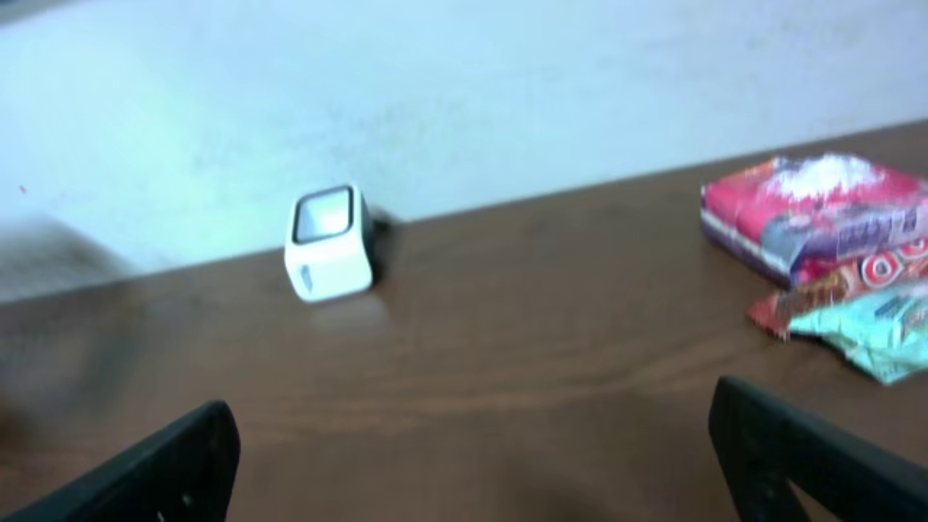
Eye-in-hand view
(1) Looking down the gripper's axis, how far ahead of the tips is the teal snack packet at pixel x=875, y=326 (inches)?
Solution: Roughly 6.4 inches ahead of the tips.
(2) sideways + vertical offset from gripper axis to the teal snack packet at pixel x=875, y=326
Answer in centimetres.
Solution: Shift 24.2 centimetres to the right and 7.8 centimetres down.
